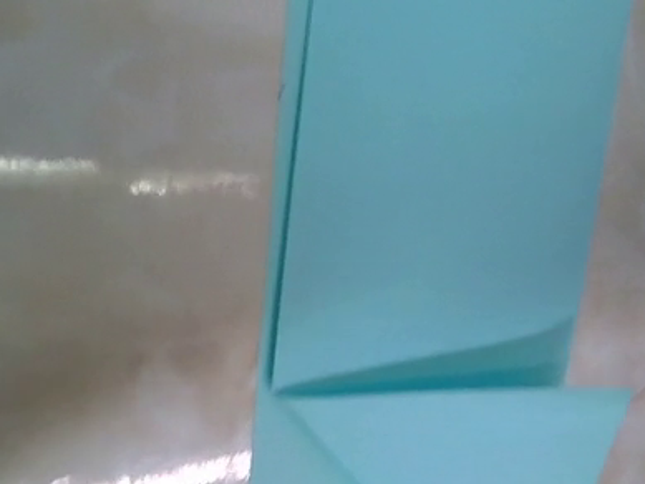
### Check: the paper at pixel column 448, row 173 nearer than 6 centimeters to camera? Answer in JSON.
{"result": false}

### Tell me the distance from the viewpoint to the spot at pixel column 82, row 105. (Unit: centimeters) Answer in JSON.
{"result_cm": 10}

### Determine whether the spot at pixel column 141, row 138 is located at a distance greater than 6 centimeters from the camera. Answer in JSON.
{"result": true}

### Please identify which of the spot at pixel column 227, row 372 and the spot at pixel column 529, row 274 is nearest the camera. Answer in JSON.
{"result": "spot at pixel column 227, row 372"}

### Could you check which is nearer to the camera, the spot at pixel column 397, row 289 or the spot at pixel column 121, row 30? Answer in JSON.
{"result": "spot at pixel column 121, row 30"}

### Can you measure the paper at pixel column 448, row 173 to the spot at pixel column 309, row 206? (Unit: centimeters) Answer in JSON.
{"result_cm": 4}

